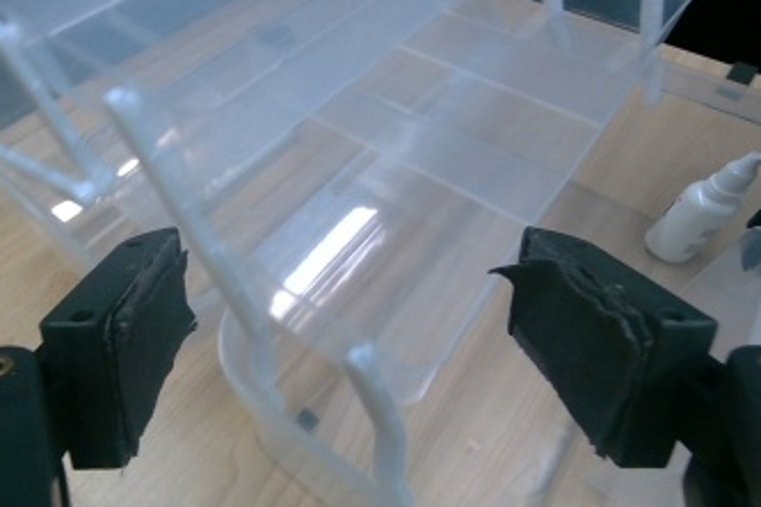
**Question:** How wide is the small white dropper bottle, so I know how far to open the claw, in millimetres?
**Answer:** ~31 millimetres.

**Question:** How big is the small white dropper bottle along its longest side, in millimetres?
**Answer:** ~86 millimetres.

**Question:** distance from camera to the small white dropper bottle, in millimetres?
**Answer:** ~303 millimetres.

